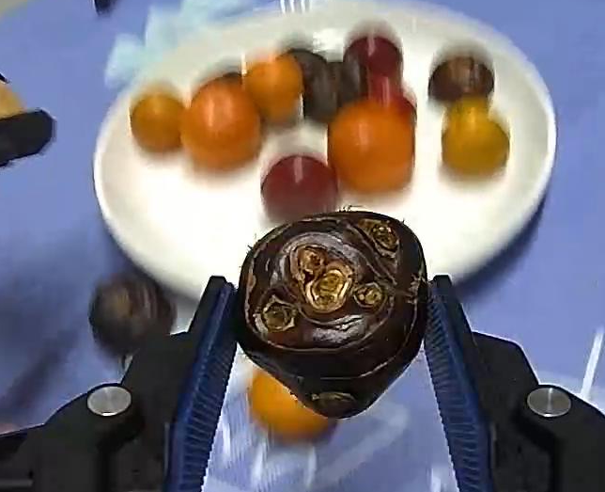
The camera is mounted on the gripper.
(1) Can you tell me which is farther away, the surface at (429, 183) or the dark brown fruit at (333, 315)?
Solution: The surface at (429, 183).
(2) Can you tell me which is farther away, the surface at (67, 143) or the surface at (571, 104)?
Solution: The surface at (67, 143).
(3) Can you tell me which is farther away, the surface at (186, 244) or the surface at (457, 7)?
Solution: The surface at (457, 7).
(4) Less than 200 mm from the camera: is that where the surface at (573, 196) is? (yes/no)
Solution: No.
